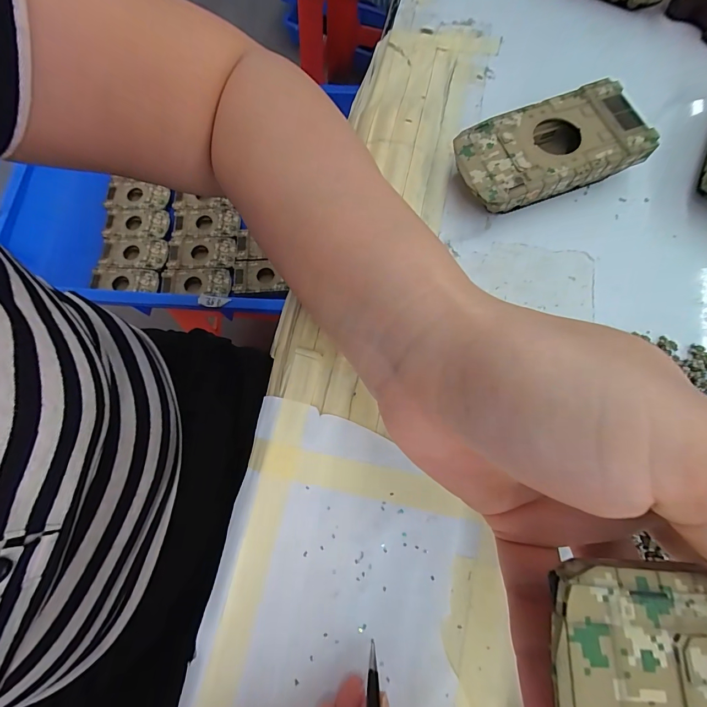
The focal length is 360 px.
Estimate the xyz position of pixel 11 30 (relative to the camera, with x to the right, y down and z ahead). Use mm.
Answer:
(-118, -111, 123)

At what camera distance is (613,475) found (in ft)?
0.227

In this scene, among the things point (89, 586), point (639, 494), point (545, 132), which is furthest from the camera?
point (89, 586)

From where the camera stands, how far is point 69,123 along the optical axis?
0.165 metres

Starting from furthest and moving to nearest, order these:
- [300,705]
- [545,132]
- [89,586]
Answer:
[89,586], [545,132], [300,705]

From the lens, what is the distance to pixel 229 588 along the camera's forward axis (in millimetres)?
158

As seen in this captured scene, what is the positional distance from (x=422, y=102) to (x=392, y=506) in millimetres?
240

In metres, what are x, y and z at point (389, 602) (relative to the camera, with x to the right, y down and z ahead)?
(0.016, 0.108, 0.156)

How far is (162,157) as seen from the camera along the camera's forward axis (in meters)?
0.194

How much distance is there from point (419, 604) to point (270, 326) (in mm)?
475

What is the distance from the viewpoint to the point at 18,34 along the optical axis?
12.4cm

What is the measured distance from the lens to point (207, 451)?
30.0 cm

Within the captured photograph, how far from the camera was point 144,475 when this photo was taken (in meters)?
0.244

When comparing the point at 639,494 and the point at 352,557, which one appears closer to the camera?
the point at 639,494

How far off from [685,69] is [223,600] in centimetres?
40.5

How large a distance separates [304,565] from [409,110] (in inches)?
10.20

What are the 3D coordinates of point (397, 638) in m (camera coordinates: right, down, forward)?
(0.019, 0.122, 0.152)

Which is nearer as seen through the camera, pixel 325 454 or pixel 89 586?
pixel 325 454

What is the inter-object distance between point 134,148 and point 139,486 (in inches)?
8.10

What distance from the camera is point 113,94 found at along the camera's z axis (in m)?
0.167

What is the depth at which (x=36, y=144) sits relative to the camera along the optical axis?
0.548 ft

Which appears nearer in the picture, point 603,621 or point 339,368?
point 603,621

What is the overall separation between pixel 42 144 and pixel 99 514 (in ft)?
0.673
